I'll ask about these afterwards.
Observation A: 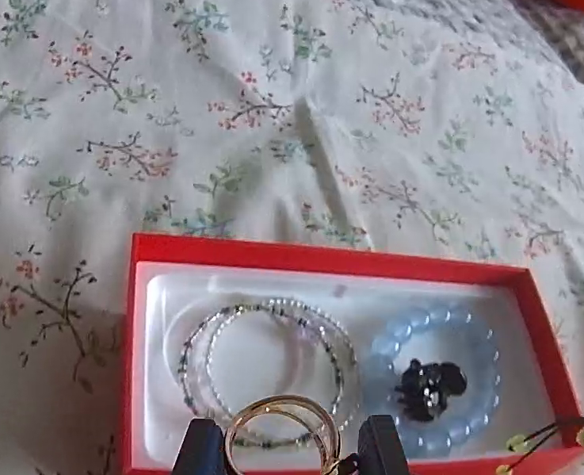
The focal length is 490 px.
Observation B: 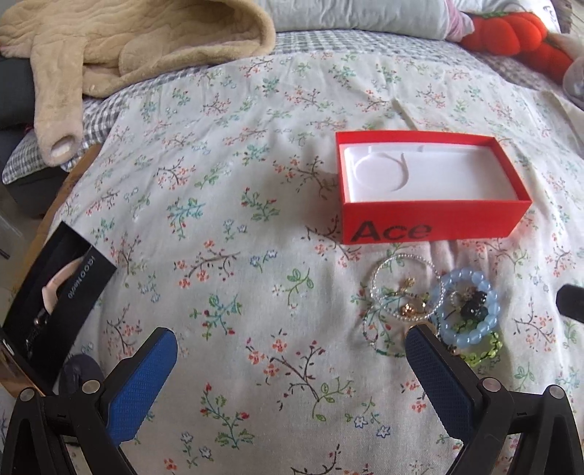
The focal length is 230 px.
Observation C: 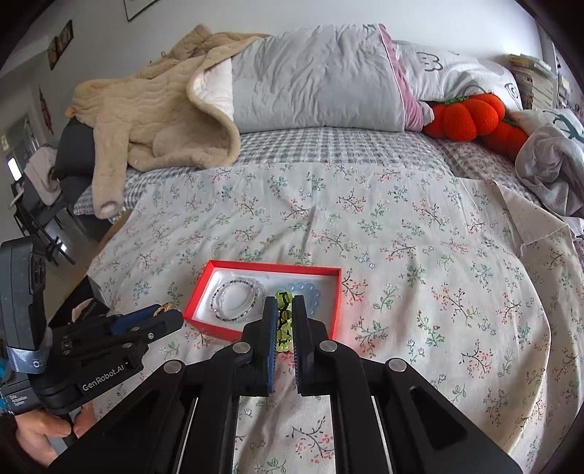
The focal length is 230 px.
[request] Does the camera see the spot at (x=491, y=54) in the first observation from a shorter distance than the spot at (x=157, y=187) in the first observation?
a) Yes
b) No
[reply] b) No
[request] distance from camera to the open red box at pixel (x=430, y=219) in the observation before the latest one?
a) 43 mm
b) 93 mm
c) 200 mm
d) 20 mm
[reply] c) 200 mm
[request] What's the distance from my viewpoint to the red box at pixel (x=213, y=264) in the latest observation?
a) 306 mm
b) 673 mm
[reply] a) 306 mm
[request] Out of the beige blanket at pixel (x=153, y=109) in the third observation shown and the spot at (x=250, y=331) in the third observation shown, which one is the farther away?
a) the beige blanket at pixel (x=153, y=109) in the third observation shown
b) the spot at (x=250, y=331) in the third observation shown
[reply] a) the beige blanket at pixel (x=153, y=109) in the third observation shown
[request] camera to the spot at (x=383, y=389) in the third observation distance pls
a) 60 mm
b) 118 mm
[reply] a) 60 mm
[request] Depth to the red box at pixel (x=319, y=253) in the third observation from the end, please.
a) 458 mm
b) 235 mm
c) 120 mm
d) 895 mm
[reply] b) 235 mm
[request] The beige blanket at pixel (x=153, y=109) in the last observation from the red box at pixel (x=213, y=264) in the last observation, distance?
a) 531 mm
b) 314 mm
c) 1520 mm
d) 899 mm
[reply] d) 899 mm
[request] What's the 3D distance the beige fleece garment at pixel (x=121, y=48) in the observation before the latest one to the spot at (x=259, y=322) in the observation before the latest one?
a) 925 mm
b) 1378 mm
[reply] a) 925 mm
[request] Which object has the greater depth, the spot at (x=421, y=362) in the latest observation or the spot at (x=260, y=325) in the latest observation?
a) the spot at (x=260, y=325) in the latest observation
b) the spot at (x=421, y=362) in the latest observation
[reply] b) the spot at (x=421, y=362) in the latest observation
